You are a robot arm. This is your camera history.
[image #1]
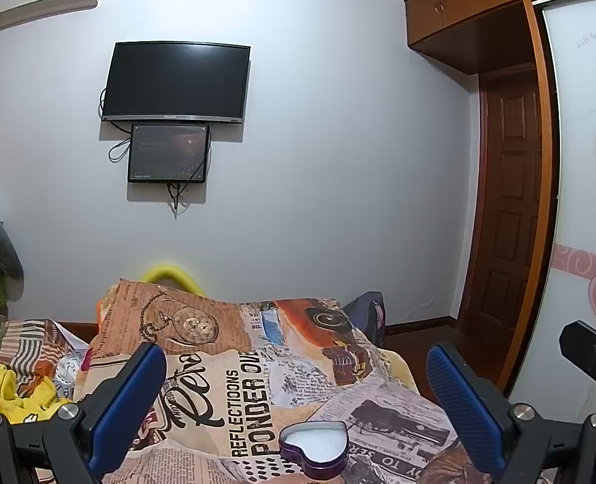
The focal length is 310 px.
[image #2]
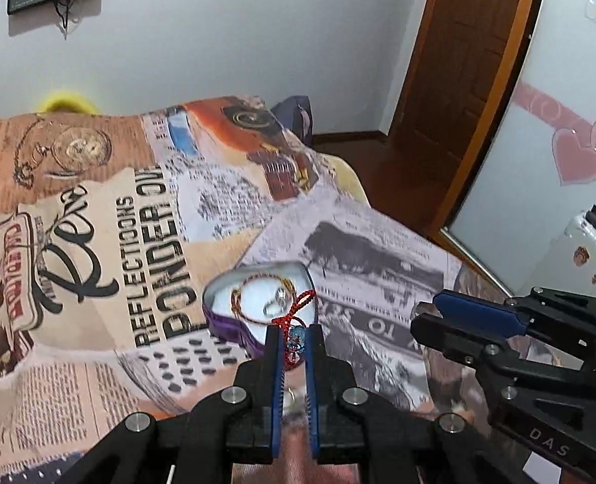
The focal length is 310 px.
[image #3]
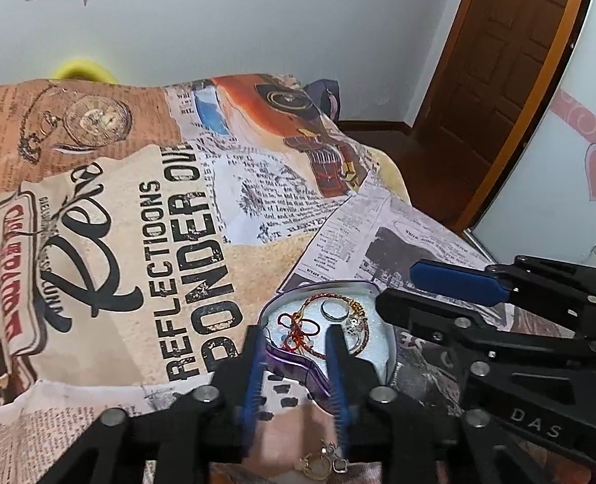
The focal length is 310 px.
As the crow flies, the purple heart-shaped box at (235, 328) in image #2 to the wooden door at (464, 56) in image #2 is 202 cm.
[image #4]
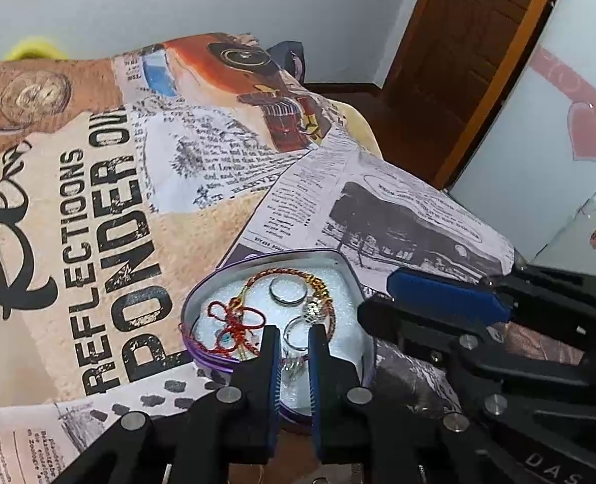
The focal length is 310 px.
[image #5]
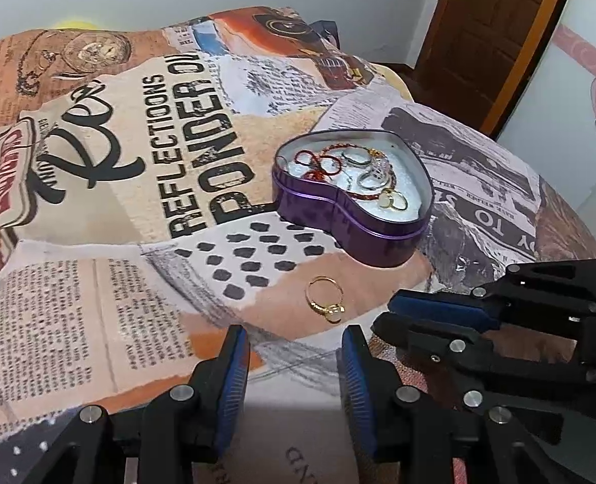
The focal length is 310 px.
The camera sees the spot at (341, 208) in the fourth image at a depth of 26 cm.
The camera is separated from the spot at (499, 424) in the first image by 6 cm.
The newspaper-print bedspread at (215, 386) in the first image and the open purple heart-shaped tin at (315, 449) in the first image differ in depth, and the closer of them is the open purple heart-shaped tin.
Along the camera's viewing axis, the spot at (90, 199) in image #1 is 134 cm out.
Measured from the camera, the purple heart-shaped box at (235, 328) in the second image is 24 cm away.
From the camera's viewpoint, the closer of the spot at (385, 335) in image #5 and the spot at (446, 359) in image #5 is the spot at (446, 359) in image #5.
